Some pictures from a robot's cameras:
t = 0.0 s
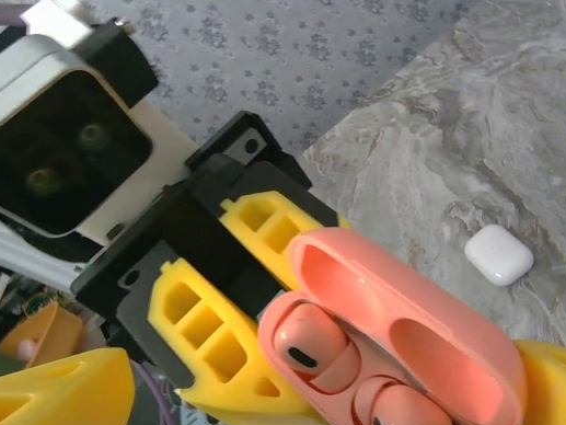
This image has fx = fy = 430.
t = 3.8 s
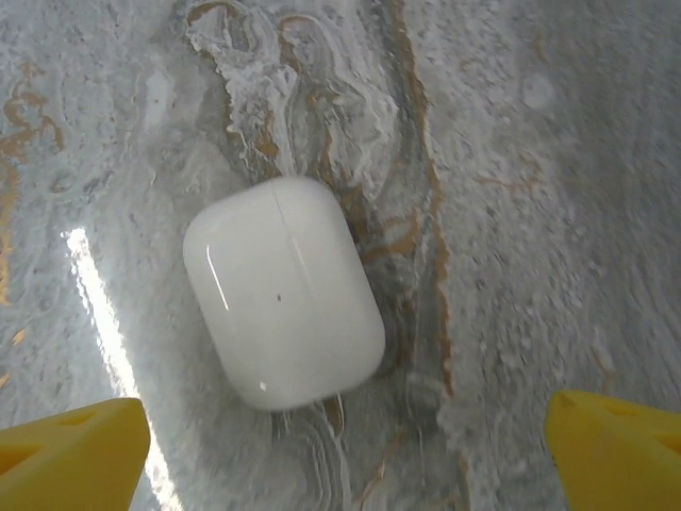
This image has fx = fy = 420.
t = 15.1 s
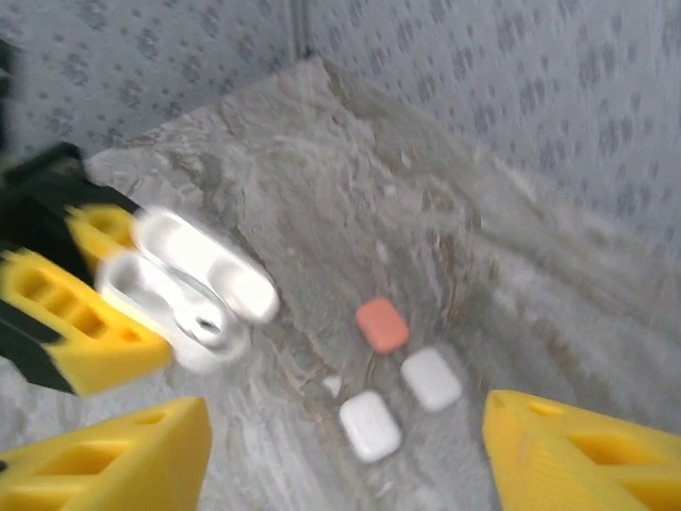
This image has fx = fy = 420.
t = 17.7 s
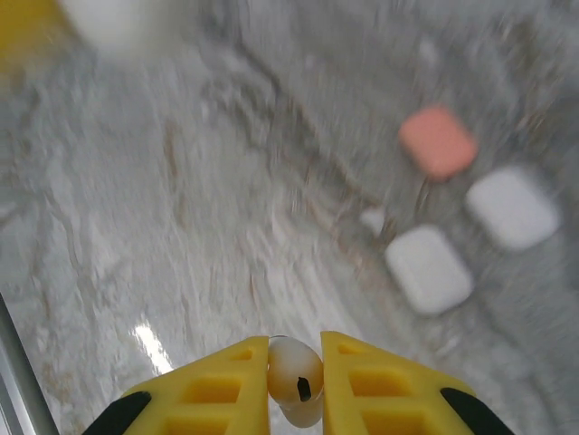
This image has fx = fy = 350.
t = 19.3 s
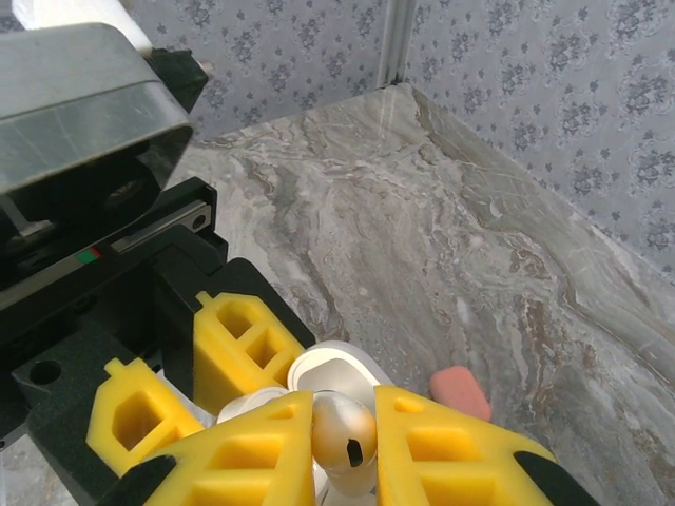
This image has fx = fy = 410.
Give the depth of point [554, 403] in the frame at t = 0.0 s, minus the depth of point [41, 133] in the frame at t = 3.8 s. -5.0 cm.
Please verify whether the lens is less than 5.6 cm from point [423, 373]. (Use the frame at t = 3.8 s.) No.
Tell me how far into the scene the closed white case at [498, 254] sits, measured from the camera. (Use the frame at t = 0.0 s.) 37.3 cm.
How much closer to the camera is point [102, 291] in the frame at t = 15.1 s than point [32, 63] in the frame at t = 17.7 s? 27.5 cm.
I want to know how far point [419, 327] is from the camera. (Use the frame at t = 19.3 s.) 44.8 cm.
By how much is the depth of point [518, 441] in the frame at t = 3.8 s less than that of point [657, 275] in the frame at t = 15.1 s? 37.1 cm.
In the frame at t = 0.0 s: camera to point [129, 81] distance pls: 12.8 cm.
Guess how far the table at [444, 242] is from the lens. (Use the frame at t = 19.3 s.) 52.8 cm.
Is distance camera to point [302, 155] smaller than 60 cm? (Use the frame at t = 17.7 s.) Yes.
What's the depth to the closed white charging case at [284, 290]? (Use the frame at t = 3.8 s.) 10.5 cm.
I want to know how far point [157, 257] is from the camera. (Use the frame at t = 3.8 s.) 12.4 cm.
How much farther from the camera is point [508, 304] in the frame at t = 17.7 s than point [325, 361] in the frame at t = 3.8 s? 14.0 cm.
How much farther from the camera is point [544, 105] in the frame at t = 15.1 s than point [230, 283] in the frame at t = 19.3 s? 42.5 cm.
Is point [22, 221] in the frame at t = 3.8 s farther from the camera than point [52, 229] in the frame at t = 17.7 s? No.
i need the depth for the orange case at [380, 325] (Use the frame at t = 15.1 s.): 43.9 cm.
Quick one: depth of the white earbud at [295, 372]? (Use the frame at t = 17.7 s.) 8.2 cm.
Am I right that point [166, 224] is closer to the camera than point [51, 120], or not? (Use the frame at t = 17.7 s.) Yes.
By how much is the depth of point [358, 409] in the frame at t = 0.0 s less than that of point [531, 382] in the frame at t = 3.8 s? 4.0 cm.
